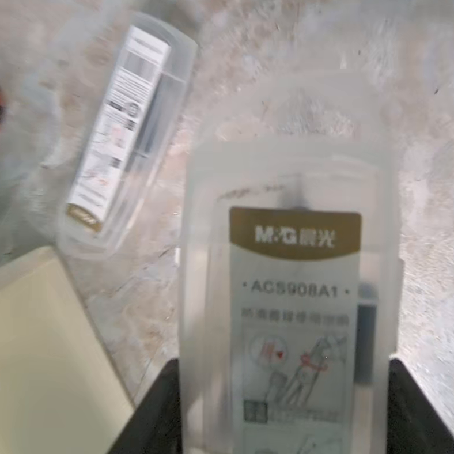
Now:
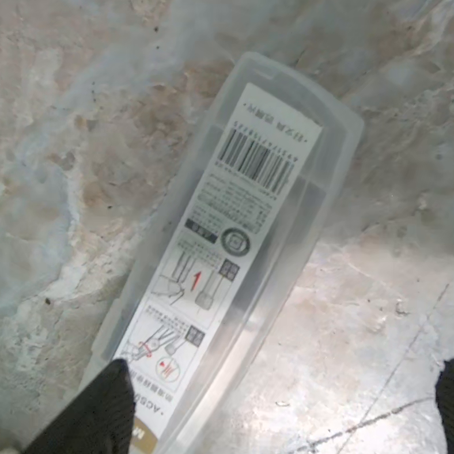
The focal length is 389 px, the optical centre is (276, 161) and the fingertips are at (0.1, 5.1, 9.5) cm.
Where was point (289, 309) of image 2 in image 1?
[174, 157]
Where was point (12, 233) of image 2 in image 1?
[24, 129]
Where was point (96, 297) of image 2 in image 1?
[71, 161]
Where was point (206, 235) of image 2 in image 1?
[118, 107]
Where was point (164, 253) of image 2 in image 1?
[98, 120]
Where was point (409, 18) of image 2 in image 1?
out of view
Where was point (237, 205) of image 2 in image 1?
[131, 90]
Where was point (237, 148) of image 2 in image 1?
[129, 60]
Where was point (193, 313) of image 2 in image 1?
[114, 150]
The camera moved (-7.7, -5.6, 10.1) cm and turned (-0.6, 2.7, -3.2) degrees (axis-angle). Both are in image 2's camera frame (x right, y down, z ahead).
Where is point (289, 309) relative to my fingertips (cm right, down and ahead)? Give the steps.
Same point in image 1: (174, 157)
Lens distortion: small
With the camera's turn undone = (174, 157) rotated by (0.6, -2.7, 3.2) degrees = (155, 147)
Shift in y = 147 − 309 = -162 px
Pixels from centre = 147 − 161 = -14 px
Depth = (focal length × move down − pixels from centre × move ahead) ÷ shift = (389 × (-5.6) − (-14) × 10.1) ÷ (-162) = (-2178.4 − (-141.4)) ÷ (-162) = -2037 ÷ (-162) = 12.6 cm
Right of the camera ≈ 0.4 cm
Down from the camera ≈ 4.5 cm
From the fingertips = (right, down, depth) − fingertips = (0.4, 4.5, 12.6) − (0.1, 5.1, 9.5) = (0.3, -0.6, 3.1) cm
If I closed now, would that point be between the fingertips? no
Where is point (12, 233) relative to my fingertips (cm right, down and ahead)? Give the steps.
Same point in image 1: (24, 129)
Lens distortion: small
With the camera's turn undone = (24, 129) rotated by (0.6, -2.7, 3.2) degrees = (-1, 109)
Shift in y = 109 − 233 = -124 px
Pixels from centre = 109 − 161 = -52 px
Depth = (focal length × move down − pixels from centre × move ahead) ÷ shift = (389 × (-5.6) − (-52) × 10.1) ÷ (-124) = (-2178.4 − (-525.2)) ÷ (-124) = -1653.2 ÷ (-124) = 13.3 cm
Right of the camera ≈ -9.0 cm
Down from the camera ≈ 2.3 cm
From the fingertips = (right, down, depth) − fingertips = (-9.0, 2.3, 13.3) − (0.1, 5.1, 9.5) = (-9.1, -2.8, 3.8) cm
If I closed now, would that point be between the fingertips? no
